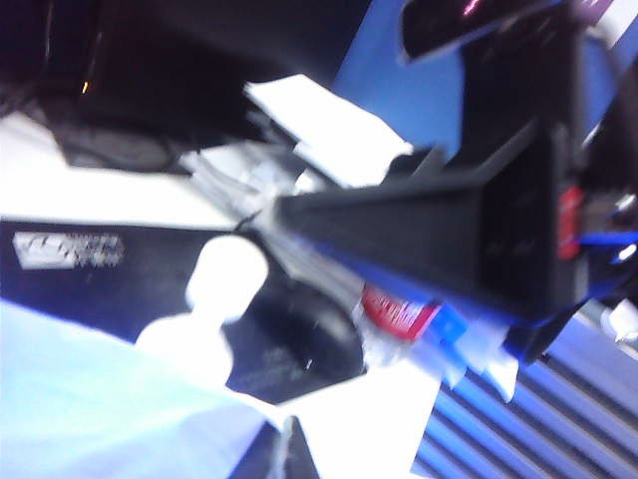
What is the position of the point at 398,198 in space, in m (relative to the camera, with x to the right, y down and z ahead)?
(0.021, -0.012, 0.132)

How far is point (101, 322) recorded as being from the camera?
0.296 meters

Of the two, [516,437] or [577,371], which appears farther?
[516,437]

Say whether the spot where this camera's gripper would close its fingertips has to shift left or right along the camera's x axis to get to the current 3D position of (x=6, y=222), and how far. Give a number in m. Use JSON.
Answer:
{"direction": "left", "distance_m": 0.224}

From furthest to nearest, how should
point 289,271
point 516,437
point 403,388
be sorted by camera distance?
point 516,437 → point 289,271 → point 403,388

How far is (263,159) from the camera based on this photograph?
1.754ft

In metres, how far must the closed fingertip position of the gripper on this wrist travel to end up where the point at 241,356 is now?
0.247

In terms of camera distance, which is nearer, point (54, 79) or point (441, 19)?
point (441, 19)

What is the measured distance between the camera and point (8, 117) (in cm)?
45.0

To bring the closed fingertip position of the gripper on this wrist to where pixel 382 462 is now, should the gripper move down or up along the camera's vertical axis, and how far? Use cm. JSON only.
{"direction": "down", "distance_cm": 11.5}

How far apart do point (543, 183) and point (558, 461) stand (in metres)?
0.751

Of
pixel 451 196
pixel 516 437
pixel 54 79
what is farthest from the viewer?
pixel 516 437

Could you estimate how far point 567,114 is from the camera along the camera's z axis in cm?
14.6

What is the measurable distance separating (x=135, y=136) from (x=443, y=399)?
2.091 feet

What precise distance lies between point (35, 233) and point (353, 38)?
46.8cm

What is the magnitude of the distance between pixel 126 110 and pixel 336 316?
1.065 ft

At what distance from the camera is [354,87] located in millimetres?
679

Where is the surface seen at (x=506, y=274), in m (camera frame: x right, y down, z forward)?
(0.056, 0.011, 0.142)

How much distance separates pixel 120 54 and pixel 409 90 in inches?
14.74

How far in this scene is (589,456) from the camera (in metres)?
0.691

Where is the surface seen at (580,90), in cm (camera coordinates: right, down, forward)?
(8.1, -4.8, 14.5)

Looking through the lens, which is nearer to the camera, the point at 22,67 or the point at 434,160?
the point at 434,160

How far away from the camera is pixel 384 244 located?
5.20 inches

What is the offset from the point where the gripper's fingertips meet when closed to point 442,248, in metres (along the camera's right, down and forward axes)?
(0.045, -0.035, 0.045)

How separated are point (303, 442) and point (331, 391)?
0.274 metres

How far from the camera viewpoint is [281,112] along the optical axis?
18.37 inches

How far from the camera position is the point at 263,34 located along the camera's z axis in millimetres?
529
